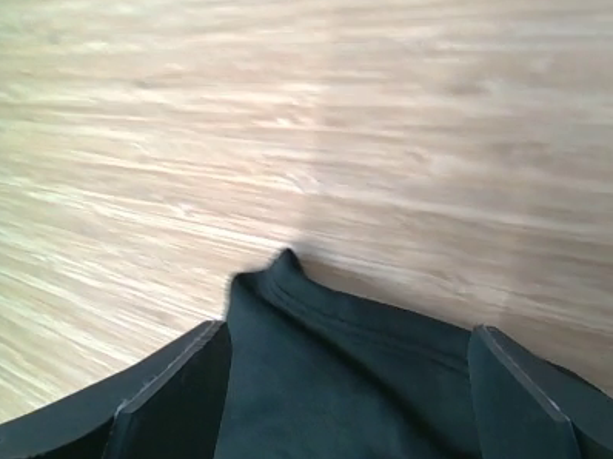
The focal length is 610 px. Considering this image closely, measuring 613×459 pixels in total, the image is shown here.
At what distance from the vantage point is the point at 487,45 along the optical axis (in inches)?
6.54

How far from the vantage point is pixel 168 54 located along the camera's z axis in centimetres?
25.6

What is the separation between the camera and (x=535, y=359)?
0.11 metres

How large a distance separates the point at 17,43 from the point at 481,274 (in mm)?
287

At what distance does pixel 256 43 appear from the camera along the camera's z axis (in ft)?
0.73

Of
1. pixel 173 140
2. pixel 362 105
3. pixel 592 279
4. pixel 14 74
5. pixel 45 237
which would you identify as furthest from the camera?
pixel 14 74

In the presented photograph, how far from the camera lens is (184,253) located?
0.24 metres

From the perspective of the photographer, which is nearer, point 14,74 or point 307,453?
point 307,453

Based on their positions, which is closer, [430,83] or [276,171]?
[430,83]

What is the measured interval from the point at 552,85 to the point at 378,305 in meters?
0.08

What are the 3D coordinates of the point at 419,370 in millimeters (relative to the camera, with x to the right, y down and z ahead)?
(33, 41, 172)

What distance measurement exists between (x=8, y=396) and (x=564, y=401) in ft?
1.05

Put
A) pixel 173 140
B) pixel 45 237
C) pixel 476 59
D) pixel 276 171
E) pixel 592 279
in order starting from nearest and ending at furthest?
pixel 592 279
pixel 476 59
pixel 276 171
pixel 173 140
pixel 45 237

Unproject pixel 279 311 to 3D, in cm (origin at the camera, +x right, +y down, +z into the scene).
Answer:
(-0.9, 2.8, 20.5)

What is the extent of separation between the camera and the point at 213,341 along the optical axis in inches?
5.25

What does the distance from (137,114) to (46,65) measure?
83 millimetres

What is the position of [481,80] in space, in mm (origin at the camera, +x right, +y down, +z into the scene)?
(49, -41, 167)

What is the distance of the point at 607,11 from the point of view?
146 millimetres

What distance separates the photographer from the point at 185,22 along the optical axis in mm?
250

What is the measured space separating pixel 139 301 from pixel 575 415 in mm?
209

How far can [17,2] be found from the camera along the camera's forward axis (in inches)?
13.33

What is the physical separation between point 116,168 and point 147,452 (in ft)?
0.66

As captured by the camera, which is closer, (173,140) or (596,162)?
(596,162)
